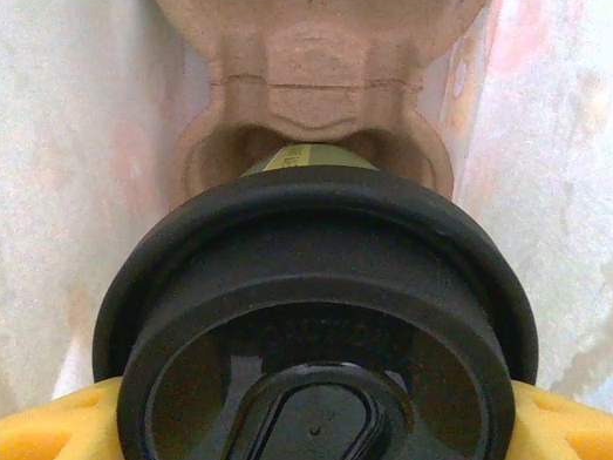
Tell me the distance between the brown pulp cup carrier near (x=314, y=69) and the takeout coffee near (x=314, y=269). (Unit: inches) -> 4.1
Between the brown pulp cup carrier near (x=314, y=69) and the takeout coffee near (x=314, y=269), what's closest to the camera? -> takeout coffee
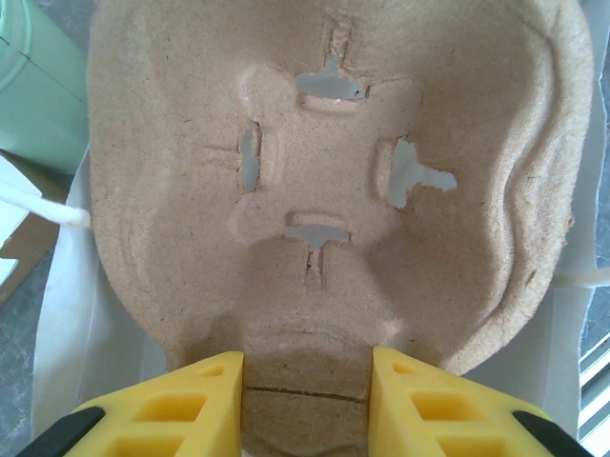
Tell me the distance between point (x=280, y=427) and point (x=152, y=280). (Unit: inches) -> 1.8
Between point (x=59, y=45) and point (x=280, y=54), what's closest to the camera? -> point (x=280, y=54)
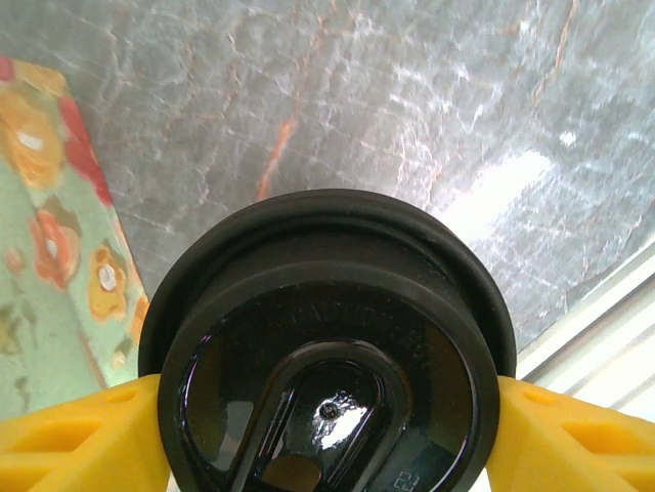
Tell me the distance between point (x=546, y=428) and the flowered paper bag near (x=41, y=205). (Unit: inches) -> 7.2
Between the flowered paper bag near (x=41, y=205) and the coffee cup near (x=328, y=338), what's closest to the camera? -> coffee cup
